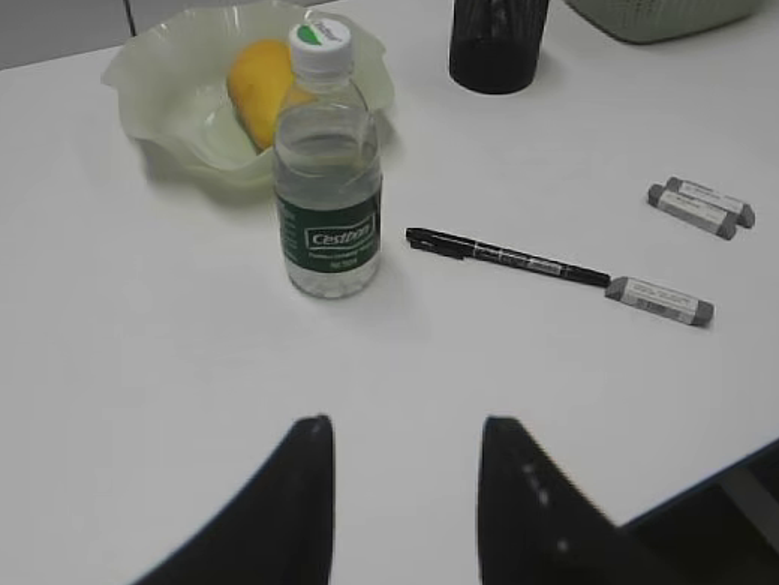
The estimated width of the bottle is 6 centimeters.
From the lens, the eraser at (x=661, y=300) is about 46 centimeters away.
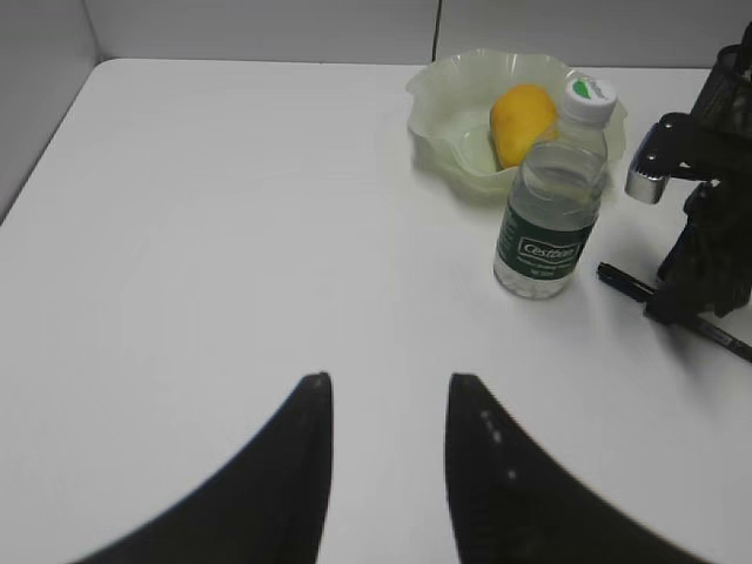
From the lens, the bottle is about 38 centimeters away.
